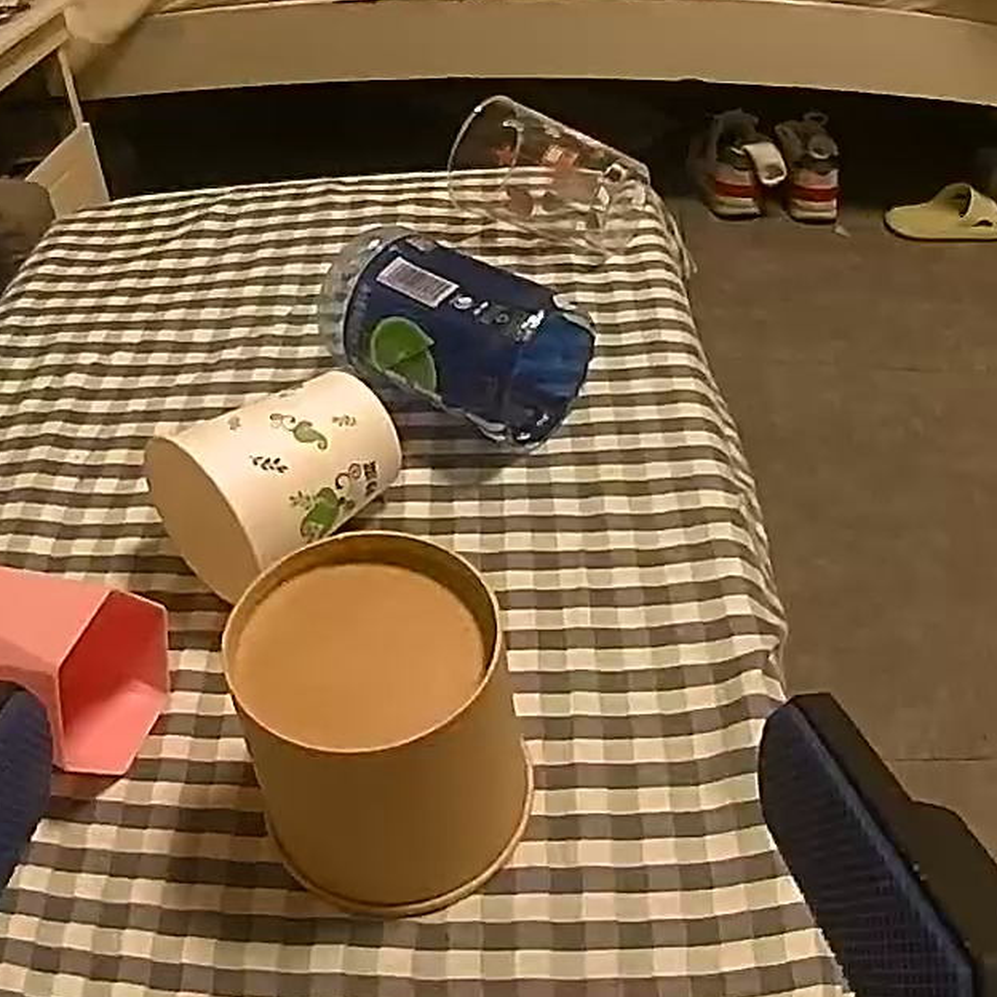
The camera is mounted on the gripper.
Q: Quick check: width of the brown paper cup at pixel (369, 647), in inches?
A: About 3in
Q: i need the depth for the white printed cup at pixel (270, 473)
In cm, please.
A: About 34cm
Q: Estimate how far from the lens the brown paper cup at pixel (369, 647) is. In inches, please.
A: About 10in
